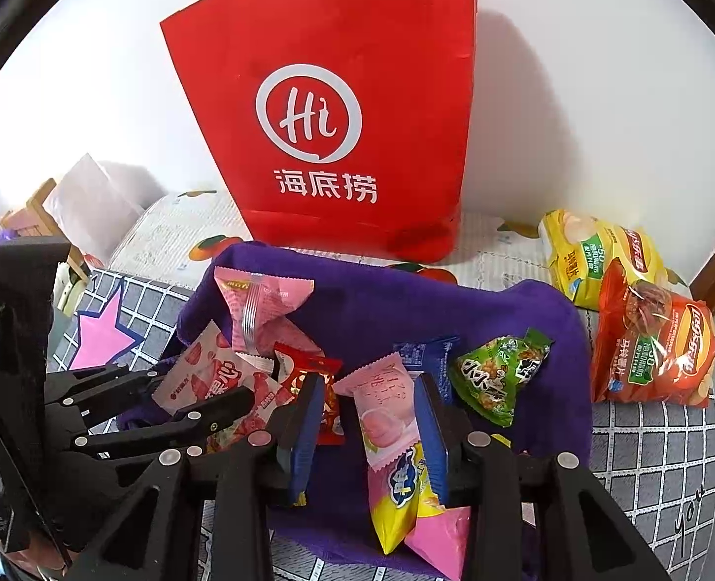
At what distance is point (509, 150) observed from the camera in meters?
0.276

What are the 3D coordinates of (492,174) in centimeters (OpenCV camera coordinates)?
(15.3, -13.5, 30.5)

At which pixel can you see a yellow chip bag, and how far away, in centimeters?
(595, 259), 21.6 centimeters

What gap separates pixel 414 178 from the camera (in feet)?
0.699

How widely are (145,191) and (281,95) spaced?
0.472 m

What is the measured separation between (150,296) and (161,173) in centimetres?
27.3

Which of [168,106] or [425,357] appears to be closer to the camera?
[425,357]

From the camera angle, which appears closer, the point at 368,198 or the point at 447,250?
the point at 368,198

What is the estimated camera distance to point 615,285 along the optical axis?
19.1cm

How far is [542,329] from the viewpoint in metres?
0.206

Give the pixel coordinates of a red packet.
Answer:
(308, 368)

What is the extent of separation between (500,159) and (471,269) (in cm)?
13.3

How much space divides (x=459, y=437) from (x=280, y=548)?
0.614 ft

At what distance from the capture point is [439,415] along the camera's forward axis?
8.8 centimetres

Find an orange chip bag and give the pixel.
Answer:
(654, 343)

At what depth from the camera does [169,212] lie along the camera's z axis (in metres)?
0.421

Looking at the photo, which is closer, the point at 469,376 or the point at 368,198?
the point at 469,376

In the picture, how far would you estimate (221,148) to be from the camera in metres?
0.236

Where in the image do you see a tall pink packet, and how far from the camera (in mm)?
(259, 304), 218 mm

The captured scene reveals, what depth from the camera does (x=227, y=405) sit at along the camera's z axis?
14.7 cm

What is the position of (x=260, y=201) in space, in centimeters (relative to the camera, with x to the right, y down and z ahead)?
(-9.8, -9.0, 28.6)

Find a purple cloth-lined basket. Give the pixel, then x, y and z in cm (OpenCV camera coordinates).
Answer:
(550, 314), at (15.5, 1.8, 20.7)

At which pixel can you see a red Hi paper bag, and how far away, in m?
(333,131), 0.196 m
